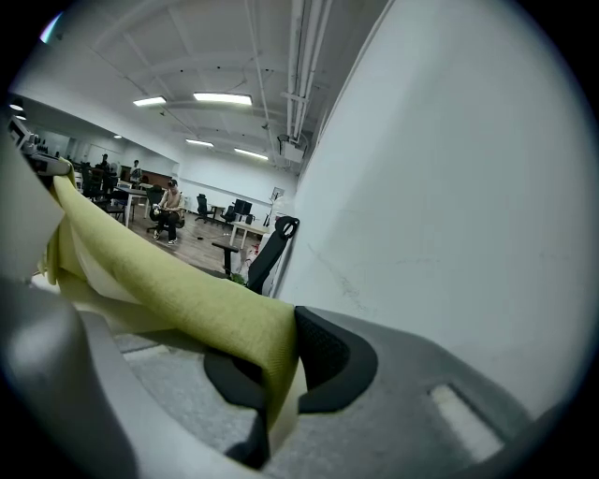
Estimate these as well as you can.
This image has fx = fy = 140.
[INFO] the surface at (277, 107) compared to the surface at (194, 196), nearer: surface at (277, 107)
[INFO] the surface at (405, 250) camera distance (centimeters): 10
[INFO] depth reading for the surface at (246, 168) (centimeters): 473
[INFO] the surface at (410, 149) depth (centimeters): 12
